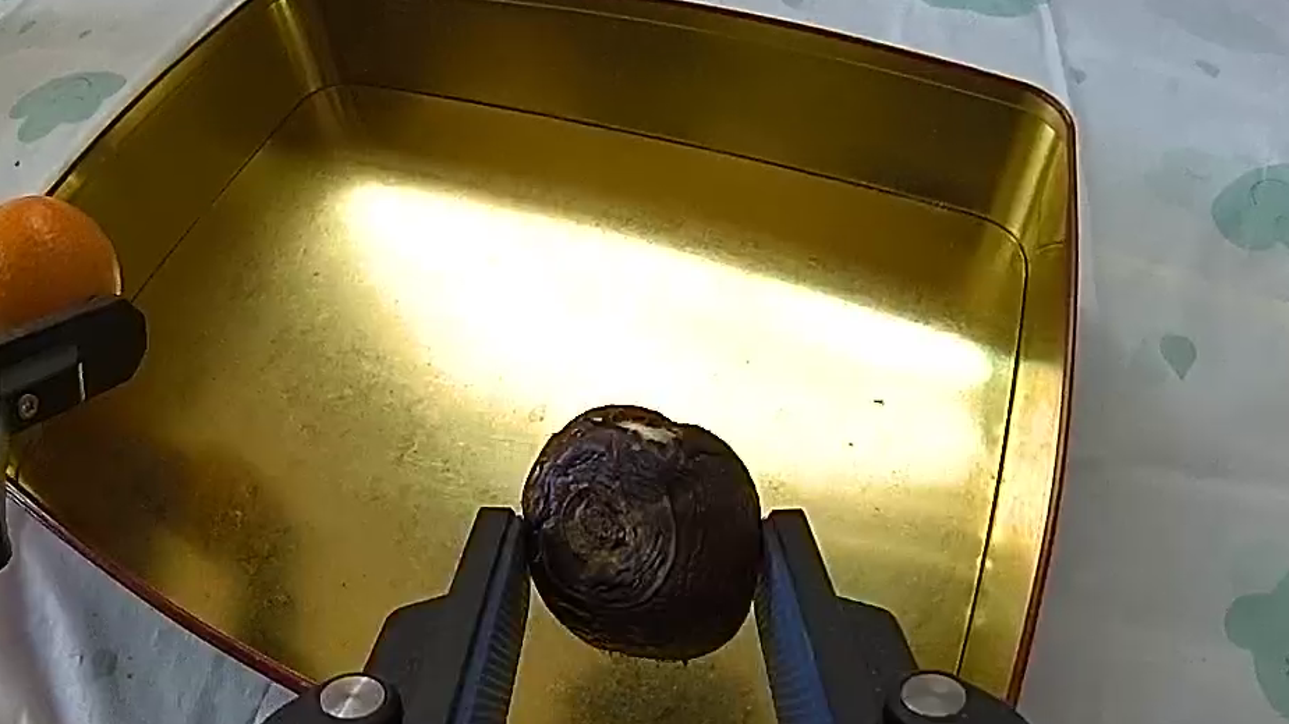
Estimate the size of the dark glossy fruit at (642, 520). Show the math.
Physical size ≈ 3.4 cm
Endpoints: (642, 408), (642, 656)
Size in pixels = 656 - 408 = 248 px
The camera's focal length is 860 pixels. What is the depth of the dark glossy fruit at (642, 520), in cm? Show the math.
Distance from the camera = focal length · physical size / size in pixels = 860 · 3.4 / 248 = 11.8 cm
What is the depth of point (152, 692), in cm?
15.6
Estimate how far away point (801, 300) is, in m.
0.21
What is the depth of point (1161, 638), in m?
0.15
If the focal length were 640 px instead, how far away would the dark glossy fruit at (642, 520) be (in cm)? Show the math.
Distance from the camera = focal length · physical size / size in pixels = 640 · 3.4 / 248 = 8.8 cm
